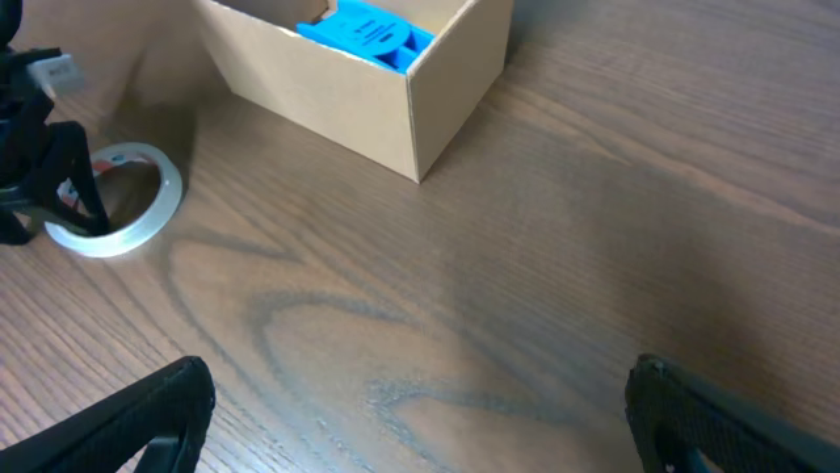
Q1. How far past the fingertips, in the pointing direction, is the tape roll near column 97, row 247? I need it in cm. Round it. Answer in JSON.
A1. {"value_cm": 19}

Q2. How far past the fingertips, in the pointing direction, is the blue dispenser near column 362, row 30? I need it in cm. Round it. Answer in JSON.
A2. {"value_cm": 31}

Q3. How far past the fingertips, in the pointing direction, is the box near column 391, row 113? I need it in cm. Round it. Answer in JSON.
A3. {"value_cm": 19}

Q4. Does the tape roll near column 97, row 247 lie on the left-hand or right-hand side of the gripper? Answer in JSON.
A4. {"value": "left"}

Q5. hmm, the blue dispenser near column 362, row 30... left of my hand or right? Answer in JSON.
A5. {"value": "left"}

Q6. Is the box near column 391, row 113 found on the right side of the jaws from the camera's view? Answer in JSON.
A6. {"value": false}

